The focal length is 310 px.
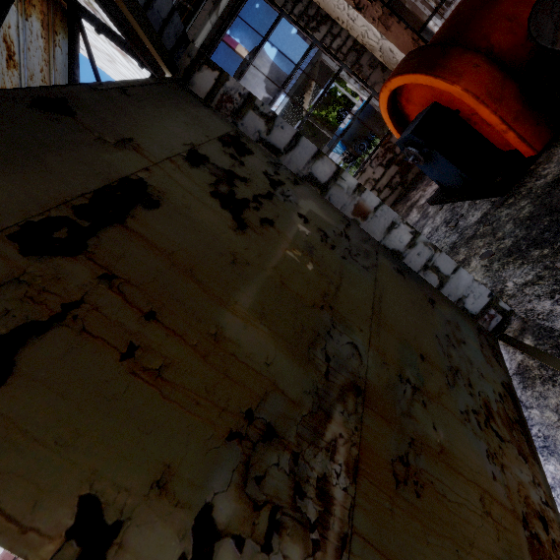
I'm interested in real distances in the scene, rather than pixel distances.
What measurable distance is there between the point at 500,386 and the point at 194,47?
3.74 metres

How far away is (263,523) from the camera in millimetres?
983

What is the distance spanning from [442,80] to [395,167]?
4.58 metres

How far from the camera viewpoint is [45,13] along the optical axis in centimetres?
246

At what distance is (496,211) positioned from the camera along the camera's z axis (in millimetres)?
4682

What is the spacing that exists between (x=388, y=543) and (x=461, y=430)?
0.98m

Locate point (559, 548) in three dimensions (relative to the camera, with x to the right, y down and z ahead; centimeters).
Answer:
(152, 146, 173)

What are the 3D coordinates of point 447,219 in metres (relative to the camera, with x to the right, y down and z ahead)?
(3.01, -1.07, 5.82)

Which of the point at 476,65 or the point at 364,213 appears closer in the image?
the point at 364,213

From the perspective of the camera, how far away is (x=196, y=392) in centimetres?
112

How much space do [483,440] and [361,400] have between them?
3.30 ft

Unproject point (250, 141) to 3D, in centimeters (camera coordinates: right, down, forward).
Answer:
(-26, -120, 276)

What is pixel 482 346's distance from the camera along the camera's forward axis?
2.84 m

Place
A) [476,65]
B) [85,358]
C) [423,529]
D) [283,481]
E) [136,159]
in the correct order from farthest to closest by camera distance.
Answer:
[476,65] > [136,159] > [423,529] > [283,481] > [85,358]

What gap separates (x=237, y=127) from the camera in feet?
9.15

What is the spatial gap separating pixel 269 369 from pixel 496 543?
54.1 inches

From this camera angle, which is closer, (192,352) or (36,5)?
(192,352)

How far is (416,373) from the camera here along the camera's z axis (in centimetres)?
200

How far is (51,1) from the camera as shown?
2514 mm

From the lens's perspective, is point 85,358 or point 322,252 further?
point 322,252

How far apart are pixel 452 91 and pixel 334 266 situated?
397 cm

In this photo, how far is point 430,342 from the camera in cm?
234

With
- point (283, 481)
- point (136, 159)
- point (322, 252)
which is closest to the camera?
point (283, 481)
